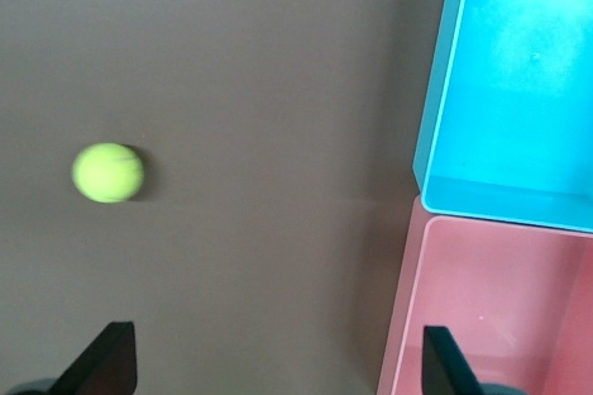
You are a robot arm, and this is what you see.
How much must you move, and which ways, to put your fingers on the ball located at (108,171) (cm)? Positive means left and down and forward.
(21.1, -0.2, 37.0)
